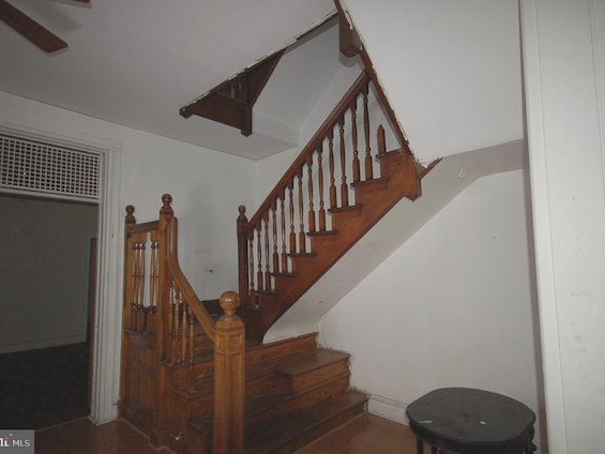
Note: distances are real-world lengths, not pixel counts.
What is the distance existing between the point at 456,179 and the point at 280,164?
88.0 inches

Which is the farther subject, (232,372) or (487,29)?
(232,372)

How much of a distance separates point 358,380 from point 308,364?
0.60 metres

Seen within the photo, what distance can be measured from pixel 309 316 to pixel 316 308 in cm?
14

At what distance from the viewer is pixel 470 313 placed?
8.16 ft

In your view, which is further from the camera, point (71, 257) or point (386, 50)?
point (71, 257)

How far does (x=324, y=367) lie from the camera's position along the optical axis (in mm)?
2872

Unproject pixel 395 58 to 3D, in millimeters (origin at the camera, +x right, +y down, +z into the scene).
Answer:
(470, -849, 1607)

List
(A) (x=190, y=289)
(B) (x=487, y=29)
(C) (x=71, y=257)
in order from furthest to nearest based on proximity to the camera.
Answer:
1. (C) (x=71, y=257)
2. (A) (x=190, y=289)
3. (B) (x=487, y=29)

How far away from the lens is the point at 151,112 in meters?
2.85

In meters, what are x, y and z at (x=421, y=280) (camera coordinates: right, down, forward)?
(1.02, 0.46, 2.74)

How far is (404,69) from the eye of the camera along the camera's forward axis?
1.63 meters

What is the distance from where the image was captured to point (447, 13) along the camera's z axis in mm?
1342

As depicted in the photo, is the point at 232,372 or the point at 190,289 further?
the point at 190,289

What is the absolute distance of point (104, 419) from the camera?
275cm

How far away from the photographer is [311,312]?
123 inches

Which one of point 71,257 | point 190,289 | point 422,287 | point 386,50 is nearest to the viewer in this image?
point 386,50

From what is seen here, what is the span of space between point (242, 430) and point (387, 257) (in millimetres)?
1803

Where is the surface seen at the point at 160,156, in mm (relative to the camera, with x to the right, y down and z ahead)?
(-1485, -730, 3333)

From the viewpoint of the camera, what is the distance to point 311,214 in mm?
2631

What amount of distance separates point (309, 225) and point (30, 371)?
443cm

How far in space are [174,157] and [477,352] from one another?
3.36 m

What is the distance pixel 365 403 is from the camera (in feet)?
9.60
